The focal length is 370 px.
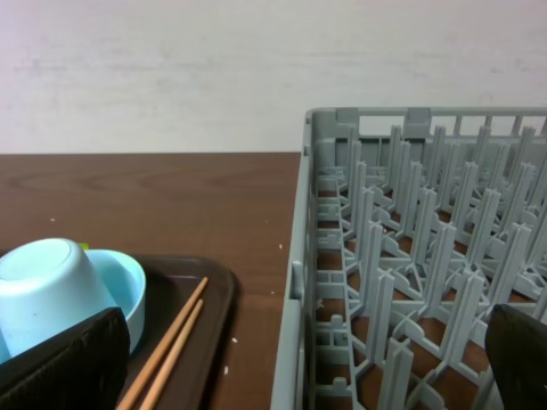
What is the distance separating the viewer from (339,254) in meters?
0.367

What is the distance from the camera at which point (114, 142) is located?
63.5 cm

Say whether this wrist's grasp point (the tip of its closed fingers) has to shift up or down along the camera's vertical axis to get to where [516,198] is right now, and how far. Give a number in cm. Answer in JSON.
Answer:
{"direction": "up", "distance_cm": 4.1}

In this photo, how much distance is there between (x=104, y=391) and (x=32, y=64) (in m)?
0.647

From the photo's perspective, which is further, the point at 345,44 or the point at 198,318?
the point at 345,44

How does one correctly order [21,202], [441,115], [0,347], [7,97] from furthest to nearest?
[7,97]
[21,202]
[441,115]
[0,347]

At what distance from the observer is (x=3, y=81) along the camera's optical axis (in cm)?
60.2

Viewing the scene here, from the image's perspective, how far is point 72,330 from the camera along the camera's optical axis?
0.081 m

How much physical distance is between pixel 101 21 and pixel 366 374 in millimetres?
570

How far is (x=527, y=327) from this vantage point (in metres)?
0.076

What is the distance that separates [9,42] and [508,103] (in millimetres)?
754

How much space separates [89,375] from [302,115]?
0.533 metres

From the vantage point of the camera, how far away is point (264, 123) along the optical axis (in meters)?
0.591

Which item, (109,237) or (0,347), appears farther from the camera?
(109,237)

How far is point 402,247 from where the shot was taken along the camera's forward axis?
37.0 centimetres

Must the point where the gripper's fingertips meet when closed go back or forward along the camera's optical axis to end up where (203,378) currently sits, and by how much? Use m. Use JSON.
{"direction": "forward", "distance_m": 0.171}

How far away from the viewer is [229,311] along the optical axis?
0.322 m

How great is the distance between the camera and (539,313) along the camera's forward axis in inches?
8.53

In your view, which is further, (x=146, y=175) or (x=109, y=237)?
(x=146, y=175)

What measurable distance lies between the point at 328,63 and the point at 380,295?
1.330 ft

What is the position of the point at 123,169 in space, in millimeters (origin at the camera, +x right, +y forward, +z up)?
(-231, 591, 56)

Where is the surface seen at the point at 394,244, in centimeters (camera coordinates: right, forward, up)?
(12.0, 35.8, -3.9)

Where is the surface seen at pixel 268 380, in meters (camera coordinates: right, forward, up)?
(-0.003, 0.267, -0.127)

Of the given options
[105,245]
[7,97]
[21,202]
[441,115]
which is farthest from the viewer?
[7,97]

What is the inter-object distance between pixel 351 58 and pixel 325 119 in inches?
4.66

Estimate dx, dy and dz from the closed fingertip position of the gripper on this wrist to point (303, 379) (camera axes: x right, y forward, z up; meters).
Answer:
(0.009, 0.087, -0.052)

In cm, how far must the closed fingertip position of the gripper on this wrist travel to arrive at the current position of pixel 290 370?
7.2
